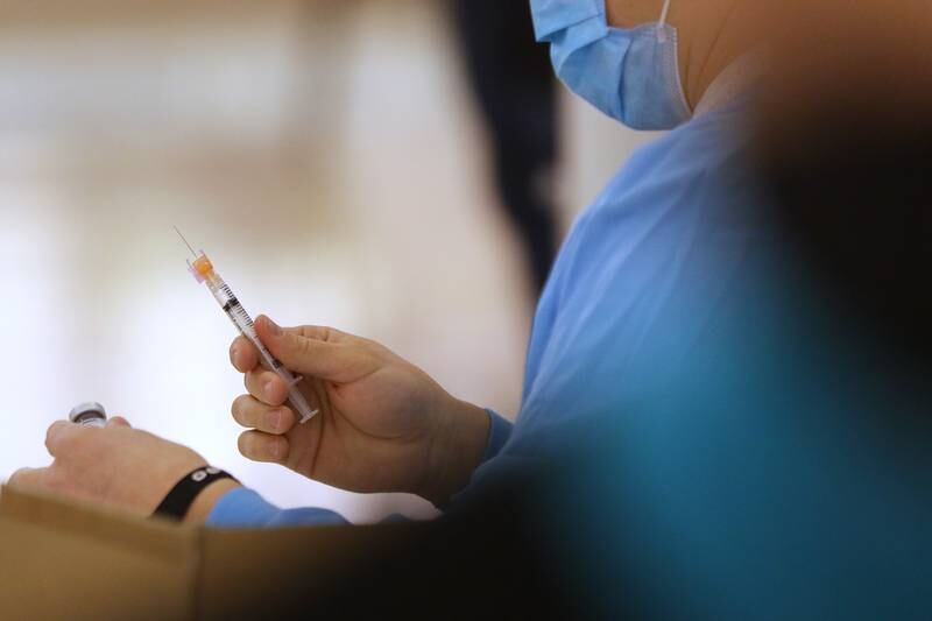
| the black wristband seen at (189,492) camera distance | 62.6 cm |
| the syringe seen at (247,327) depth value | 72.3 cm |
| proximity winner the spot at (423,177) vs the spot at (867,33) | the spot at (867,33) |
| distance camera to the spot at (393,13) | 98.0 cm |
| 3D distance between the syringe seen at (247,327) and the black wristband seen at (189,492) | 12.5 cm |
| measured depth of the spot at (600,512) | 57.9 cm |
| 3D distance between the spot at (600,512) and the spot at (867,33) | 24.8 cm |
